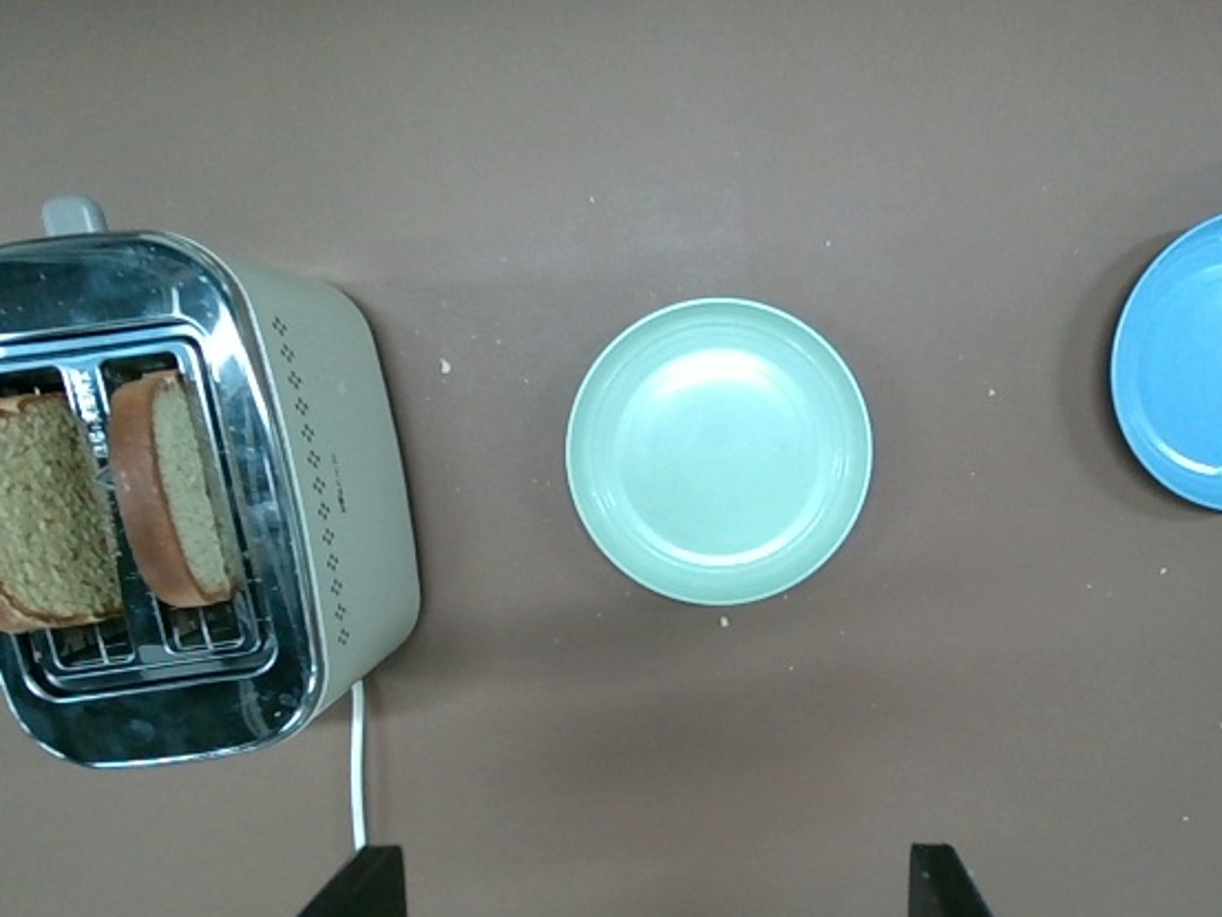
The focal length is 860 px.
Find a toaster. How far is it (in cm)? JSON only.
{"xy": [149, 686], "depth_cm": 40.6}
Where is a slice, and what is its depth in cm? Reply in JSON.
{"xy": [56, 520], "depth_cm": 38.8}
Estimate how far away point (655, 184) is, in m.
0.55
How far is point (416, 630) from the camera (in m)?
0.59
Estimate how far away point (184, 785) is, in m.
0.60
